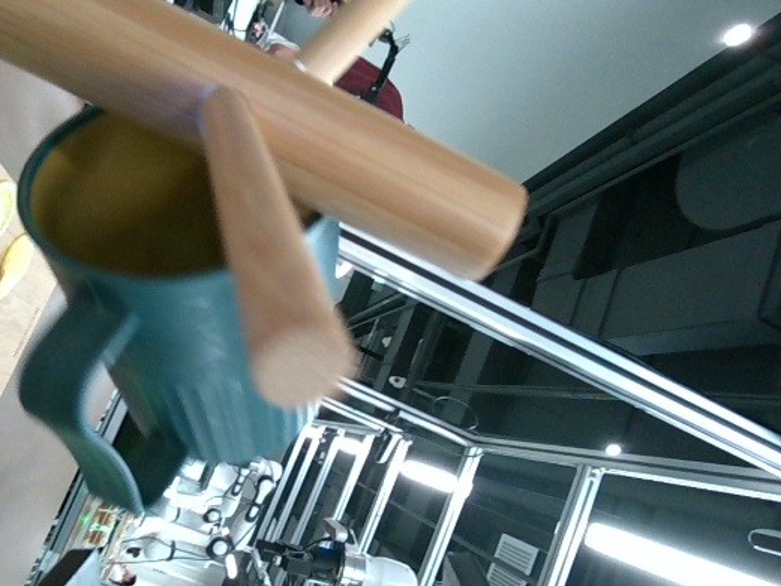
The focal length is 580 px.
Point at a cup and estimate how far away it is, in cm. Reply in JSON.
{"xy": [117, 209], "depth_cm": 12.8}
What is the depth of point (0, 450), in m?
0.889
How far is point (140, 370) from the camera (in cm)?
13.9
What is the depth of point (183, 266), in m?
0.125
